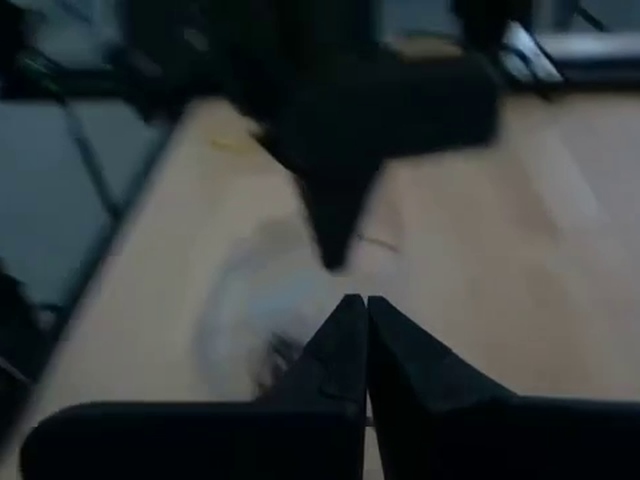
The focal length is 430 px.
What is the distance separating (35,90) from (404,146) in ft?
2.089

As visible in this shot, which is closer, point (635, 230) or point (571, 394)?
point (571, 394)

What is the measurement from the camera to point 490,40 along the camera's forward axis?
49.7cm

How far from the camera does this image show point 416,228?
0.372 meters

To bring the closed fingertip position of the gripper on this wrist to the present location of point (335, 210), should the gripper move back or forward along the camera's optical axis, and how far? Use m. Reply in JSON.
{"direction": "forward", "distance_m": 0.099}

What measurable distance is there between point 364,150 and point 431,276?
235 mm

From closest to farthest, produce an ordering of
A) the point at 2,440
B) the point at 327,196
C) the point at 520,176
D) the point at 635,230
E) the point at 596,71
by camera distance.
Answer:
the point at 327,196 < the point at 2,440 < the point at 635,230 < the point at 520,176 < the point at 596,71

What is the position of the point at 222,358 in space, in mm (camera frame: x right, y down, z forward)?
(-66, 80, 291)

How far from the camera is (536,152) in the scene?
0.444 metres

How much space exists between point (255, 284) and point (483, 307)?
17.0cm

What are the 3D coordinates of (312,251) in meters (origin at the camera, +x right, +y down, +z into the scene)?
(-0.006, 0.009, 0.358)

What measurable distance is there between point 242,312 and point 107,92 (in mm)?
423

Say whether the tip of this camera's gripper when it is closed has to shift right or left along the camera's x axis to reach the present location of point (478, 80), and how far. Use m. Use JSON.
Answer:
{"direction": "right", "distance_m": 0.033}

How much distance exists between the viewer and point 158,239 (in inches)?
14.88

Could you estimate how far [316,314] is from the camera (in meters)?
0.314

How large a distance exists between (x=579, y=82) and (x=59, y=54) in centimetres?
67.7

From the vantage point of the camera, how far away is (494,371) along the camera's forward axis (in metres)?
0.275

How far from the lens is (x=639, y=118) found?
48.2 cm

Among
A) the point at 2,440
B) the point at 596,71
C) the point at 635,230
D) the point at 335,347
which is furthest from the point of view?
the point at 596,71

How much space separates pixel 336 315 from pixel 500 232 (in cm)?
31.1

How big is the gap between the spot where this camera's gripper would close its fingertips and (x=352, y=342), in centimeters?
3.3

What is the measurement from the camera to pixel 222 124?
0.514 meters

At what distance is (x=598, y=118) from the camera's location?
19.13 inches

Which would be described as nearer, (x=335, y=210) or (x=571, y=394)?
(x=335, y=210)

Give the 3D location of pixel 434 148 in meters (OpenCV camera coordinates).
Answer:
(0.032, -0.026, 0.121)

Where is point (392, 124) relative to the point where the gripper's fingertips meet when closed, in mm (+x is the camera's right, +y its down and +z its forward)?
(9, -50, 7)

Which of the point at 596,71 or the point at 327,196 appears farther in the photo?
the point at 596,71
